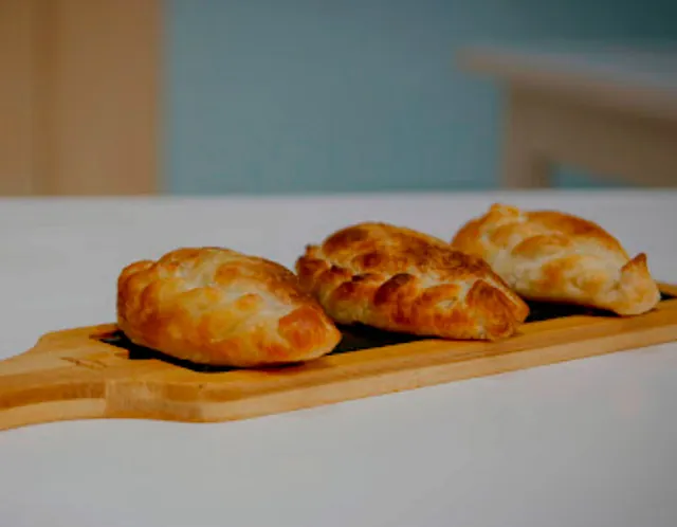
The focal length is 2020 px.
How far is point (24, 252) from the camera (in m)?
1.113
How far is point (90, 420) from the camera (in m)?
0.799
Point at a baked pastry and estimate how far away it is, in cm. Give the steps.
Position in the image: (408, 284)
Edge pixels: (298, 258), (527, 313)
Span in pixels = √((527 − 298)² + (313 − 258)²) = 236 px
Real span ≈ 10.5 cm
Depth = focal length × real span / span in pixels = 2020 × 10.5 / 236 = 89.9 cm
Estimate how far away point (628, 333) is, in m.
0.924
